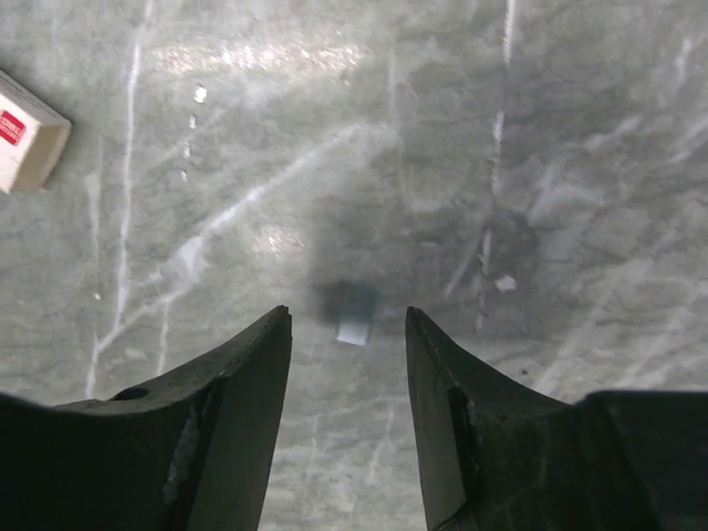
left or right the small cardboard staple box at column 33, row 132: left
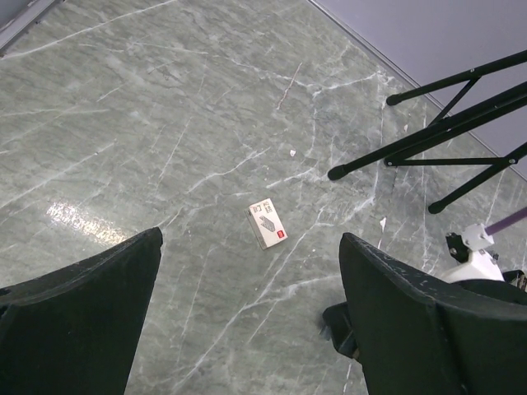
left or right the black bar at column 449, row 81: right
